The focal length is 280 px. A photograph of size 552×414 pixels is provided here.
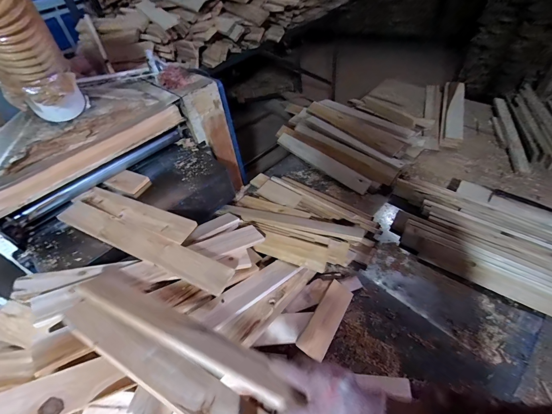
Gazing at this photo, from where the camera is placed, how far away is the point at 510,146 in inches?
41.40

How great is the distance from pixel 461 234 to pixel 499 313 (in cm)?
22.3

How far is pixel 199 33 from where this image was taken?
4.218 ft

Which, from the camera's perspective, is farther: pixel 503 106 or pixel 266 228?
pixel 503 106

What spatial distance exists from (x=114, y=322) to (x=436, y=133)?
1.284 m

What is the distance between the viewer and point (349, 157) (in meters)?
1.136

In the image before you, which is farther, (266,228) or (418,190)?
(418,190)

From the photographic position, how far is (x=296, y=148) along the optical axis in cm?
125.7

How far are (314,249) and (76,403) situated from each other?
1.811 feet

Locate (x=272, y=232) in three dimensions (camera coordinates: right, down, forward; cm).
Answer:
(-1.0, 7.3, 81.9)

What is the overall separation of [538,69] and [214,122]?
1.790 m

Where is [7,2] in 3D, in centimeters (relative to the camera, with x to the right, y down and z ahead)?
(-41.3, -31.5, 43.0)

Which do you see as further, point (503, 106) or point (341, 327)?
point (503, 106)

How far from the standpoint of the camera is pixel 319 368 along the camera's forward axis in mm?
415

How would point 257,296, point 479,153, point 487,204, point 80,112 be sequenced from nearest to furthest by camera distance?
point 257,296 < point 80,112 < point 487,204 < point 479,153

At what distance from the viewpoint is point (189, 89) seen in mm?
842

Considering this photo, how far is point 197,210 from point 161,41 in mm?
873

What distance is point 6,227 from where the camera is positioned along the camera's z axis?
699 mm

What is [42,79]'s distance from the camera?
1.826 ft

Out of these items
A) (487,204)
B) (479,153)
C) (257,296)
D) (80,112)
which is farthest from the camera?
(479,153)

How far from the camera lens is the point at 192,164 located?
0.882m

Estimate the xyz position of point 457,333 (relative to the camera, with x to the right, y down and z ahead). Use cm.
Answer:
(45.6, 31.9, 70.4)

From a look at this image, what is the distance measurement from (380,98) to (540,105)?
61.4 cm
